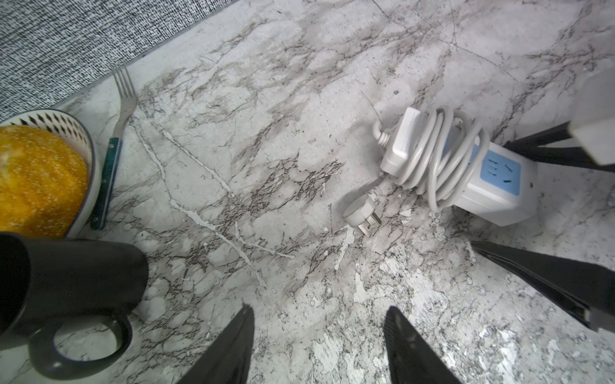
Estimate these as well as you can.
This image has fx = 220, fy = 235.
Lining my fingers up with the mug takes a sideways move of 19 centimetres left.
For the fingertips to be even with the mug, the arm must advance 6 centimetres.
